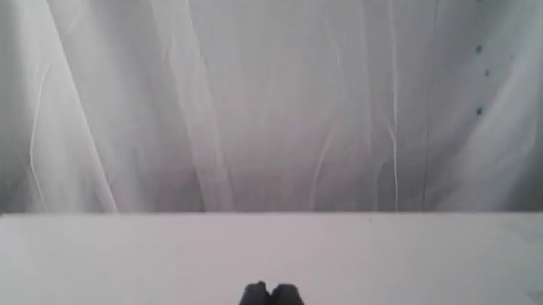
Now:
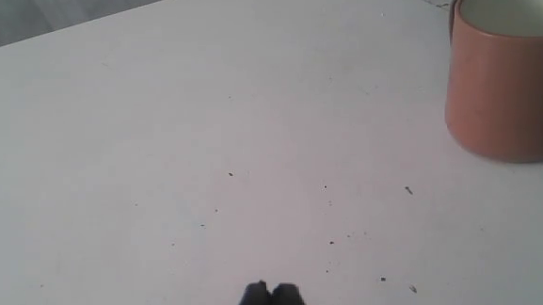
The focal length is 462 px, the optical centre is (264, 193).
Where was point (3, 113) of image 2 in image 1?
[161, 288]
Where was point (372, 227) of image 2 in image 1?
out of view
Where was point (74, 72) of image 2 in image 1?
[221, 266]
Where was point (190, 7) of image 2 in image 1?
[323, 229]
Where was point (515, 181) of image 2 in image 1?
out of view
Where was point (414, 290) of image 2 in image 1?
out of view
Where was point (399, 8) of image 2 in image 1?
[510, 298]
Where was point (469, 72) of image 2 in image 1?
out of view
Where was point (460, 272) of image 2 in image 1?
out of view
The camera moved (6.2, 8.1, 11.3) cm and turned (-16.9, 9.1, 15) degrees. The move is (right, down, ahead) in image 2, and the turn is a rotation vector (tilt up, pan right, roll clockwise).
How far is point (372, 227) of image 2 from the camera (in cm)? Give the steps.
Match in image 1: out of view, so can't triangulate
Depth ~ 28.6 cm
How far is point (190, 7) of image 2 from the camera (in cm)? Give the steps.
Match in image 1: (323, 229)
Lens distortion: small
With the camera's turn undone = (323, 229) rotated by (16.9, -9.1, -15) degrees = (239, 85)
Parallax in y = 85 - 7 = 78 px
Pixels from centre = 85 - 193 = -108 px
Depth = (focal length * move down - pixels from centre * move ahead) / parallax = (462 * 8.1 - (-108) * 11.3) / 78 = (3742.2 - (-1220.4)) / 78 = 4962.6 / 78 = 63.6 cm
